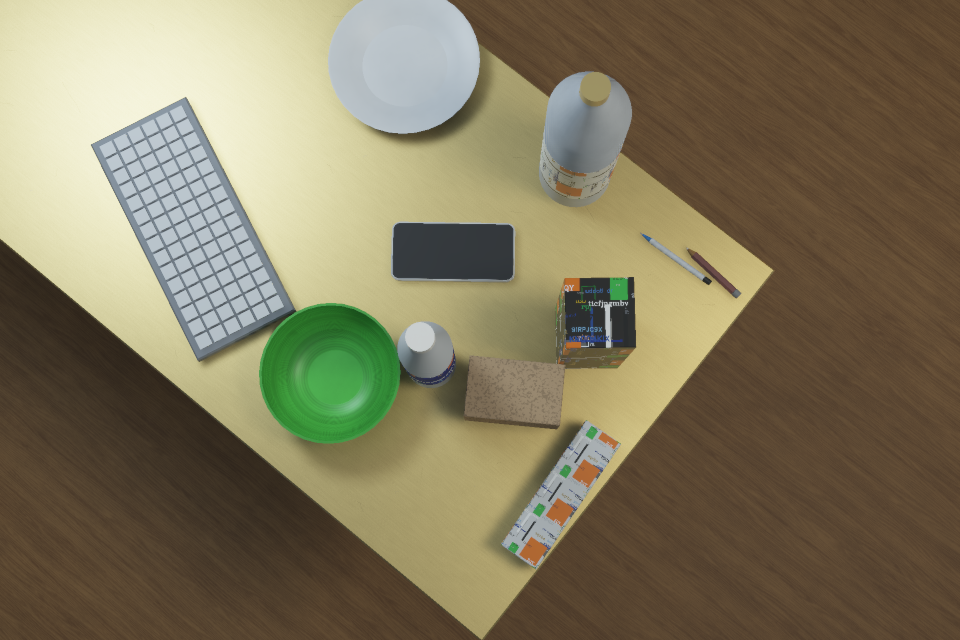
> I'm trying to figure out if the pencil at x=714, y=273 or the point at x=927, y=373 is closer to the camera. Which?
the pencil at x=714, y=273
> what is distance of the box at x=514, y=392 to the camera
1.40 meters
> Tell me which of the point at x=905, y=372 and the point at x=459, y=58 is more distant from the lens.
the point at x=905, y=372
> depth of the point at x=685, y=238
1.50 meters
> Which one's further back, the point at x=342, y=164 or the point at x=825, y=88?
the point at x=825, y=88
